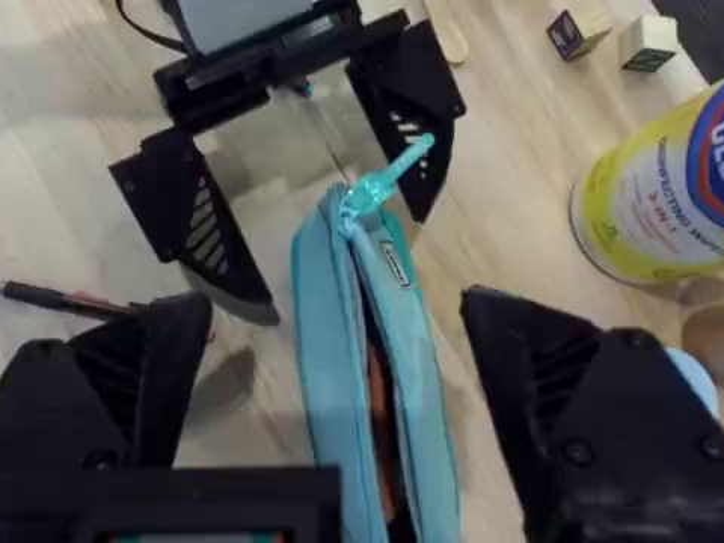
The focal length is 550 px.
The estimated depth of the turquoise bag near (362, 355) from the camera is 28.1 cm.
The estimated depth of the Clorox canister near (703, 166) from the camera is 30.3 cm.
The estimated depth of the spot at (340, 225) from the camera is 29.0 cm.
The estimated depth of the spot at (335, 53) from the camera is 25.5 cm.
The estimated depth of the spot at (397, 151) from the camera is 30.9 cm.
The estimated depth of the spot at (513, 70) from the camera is 44.0 cm.
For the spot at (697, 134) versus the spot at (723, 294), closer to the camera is the spot at (697, 134).
